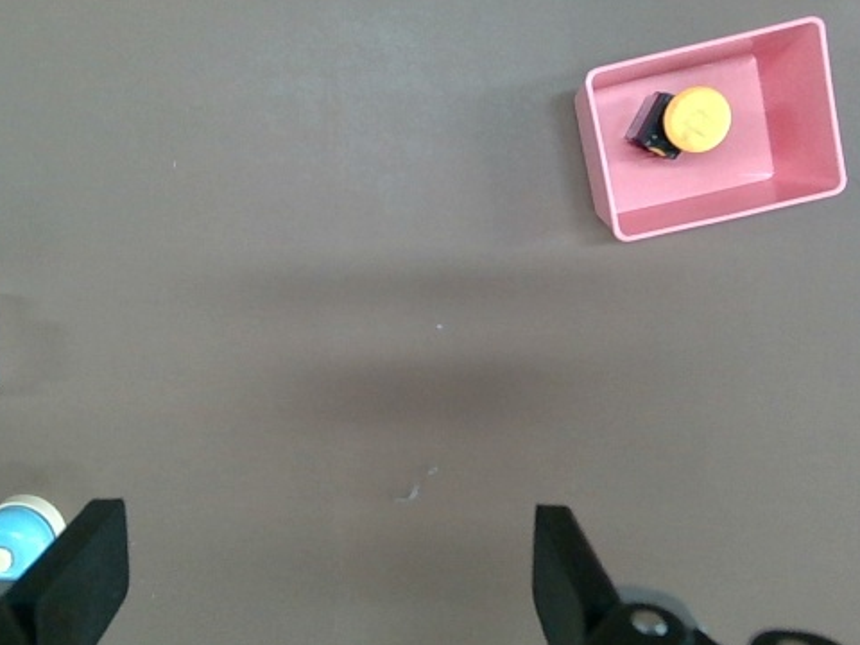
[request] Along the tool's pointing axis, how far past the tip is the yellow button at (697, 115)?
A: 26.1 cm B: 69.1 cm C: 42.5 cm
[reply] A
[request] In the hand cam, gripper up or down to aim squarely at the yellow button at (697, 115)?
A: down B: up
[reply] B
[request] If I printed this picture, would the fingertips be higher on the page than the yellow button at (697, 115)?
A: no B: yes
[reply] A
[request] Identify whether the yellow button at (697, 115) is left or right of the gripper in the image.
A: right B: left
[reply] A
